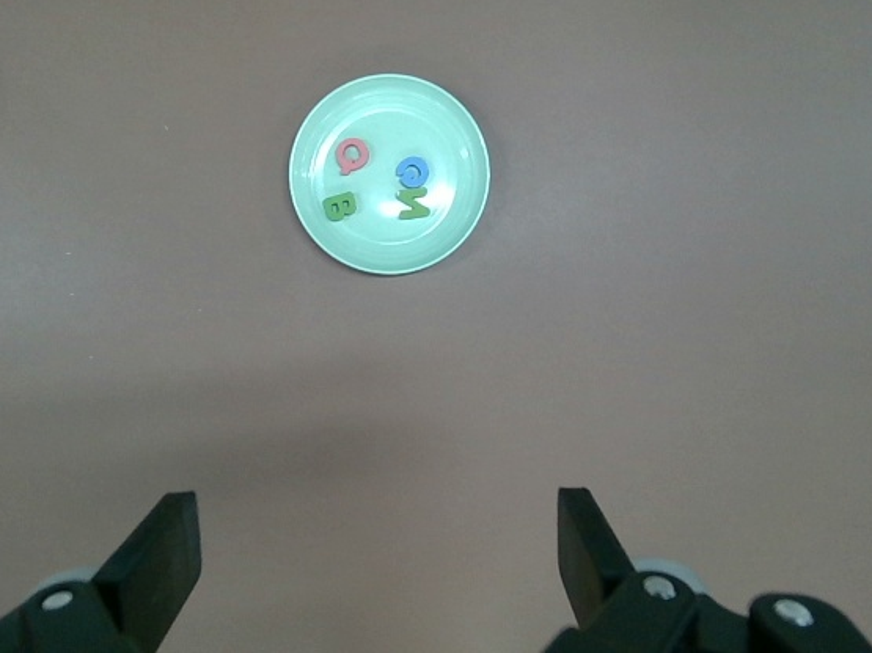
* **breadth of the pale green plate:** 19.8 cm
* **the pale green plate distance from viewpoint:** 61.5 cm
